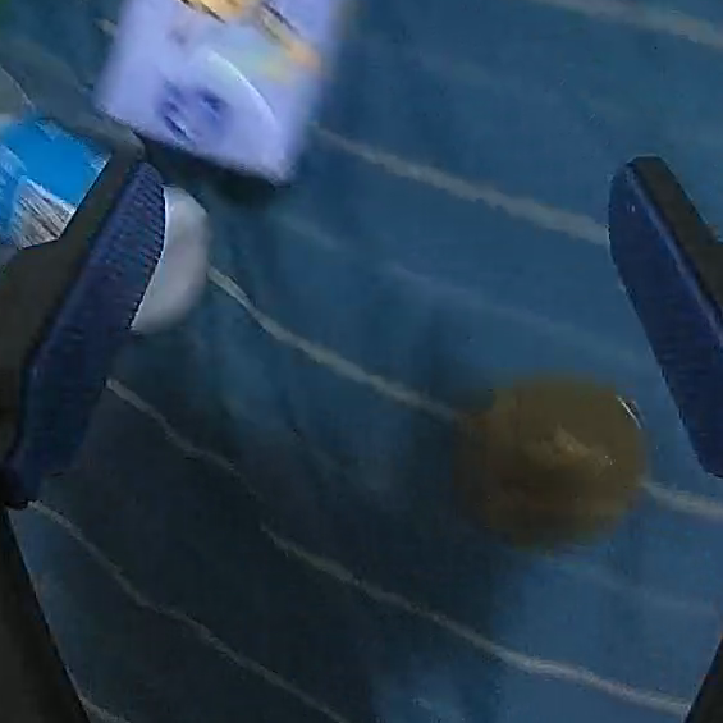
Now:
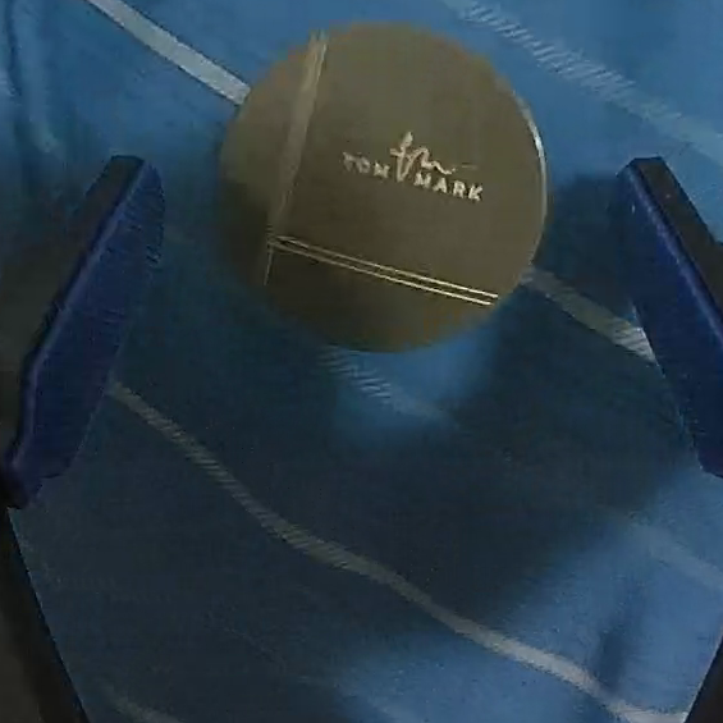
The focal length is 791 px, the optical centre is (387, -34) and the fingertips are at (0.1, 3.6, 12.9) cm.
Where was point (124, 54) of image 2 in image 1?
[371, 402]
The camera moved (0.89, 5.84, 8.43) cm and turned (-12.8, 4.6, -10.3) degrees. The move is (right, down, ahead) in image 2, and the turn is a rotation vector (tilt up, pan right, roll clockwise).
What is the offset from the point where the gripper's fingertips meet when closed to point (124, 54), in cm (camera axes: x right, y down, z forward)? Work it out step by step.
Same point in image 1: (371, 402)
Lens distortion: noticeable, but triangulation still works here
Without the rotation = (371, 402) rotated by (12.8, -4.6, 10.3) degrees = (255, 183)
Parallax in x = 255 - 124 = 131 px
Pixels from centre = 255 - 387 = -132 px
Depth = (focal length × move right - pixels from centre × move ahead) / parallax = (791 × 0.89 - (-132) × 8.43) / 131 = (703.99 - (-1112.76)) / 131 = 1816.75 / 131 = 13.9 cm
Right of the camera ≈ -4.8 cm
Down from the camera ≈ 1.6 cm
Offset = (right, down, depth) - fingertips = (-4.8, 1.6, 13.9) - (0.1, 3.6, 12.9) = (-4.9, -2.0, 1.0) cm
Would the fingertips close on that exact spot? maybe
